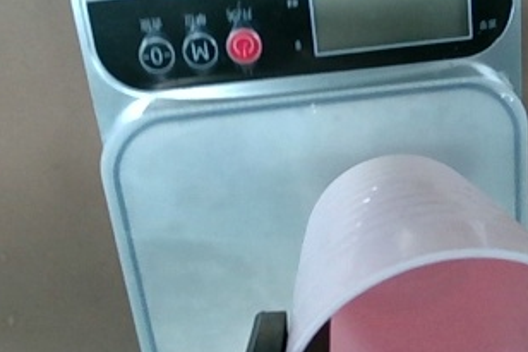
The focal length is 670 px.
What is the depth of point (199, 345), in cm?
24.0
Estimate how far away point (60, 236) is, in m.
0.260
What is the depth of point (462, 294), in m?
0.219
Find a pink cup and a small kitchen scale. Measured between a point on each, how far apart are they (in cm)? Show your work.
Pink cup: pixel (451, 308), depth: about 21.8 cm
Small kitchen scale: pixel (264, 59), depth: about 22.4 cm
Offset across the image: about 10.3 cm
Depth offset = 22.4 - 21.8 = 0.6 cm
Straight-line distance = sqrt(offset across the image^2 + depth offset^2) = sqrt(10.3^2 + 0.6^2) = 10.3 cm
